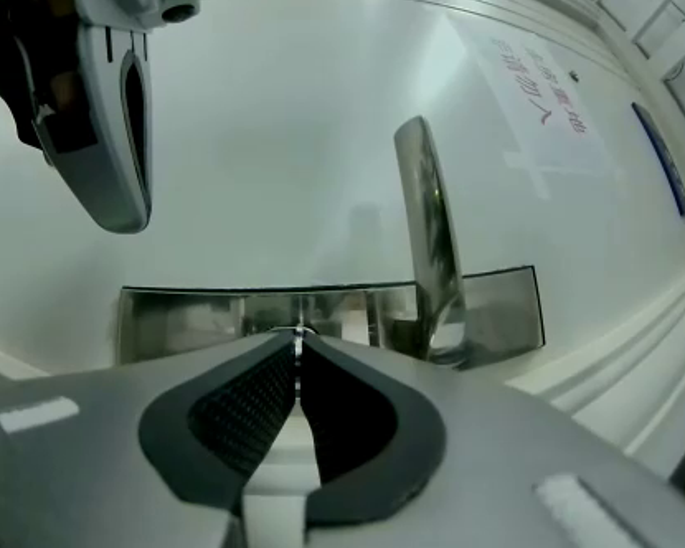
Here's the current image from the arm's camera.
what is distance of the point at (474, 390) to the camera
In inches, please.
3.1 in
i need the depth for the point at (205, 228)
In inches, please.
6.6 in
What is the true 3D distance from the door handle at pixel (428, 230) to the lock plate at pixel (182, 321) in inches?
6.4 in
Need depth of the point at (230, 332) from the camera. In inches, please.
6.1 in
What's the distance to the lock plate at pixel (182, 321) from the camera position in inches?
5.9 in
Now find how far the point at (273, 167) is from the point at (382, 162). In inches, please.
3.6 in
